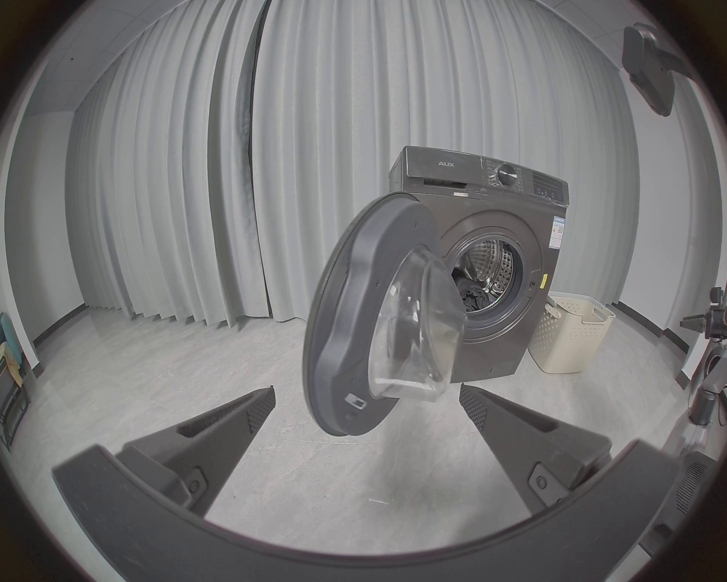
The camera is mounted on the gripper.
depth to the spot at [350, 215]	102.7 cm
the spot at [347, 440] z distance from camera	55.3 cm
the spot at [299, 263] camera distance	107.5 cm
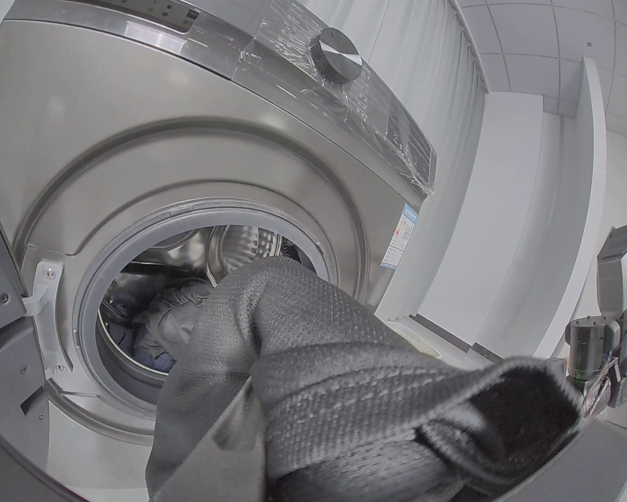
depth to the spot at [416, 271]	191.0 cm
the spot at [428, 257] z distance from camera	199.9 cm
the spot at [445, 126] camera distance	146.5 cm
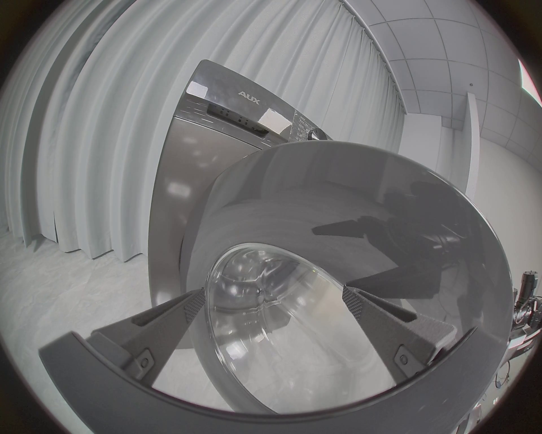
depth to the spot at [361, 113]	112.4 cm
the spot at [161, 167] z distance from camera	20.6 cm
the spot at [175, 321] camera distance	6.0 cm
